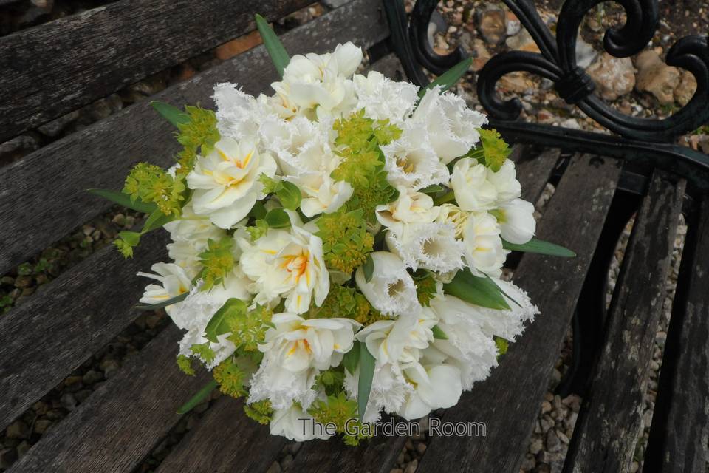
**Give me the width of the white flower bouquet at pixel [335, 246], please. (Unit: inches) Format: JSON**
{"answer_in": 10.4}

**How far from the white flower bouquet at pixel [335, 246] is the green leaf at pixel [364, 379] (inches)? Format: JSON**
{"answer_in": 3.5}

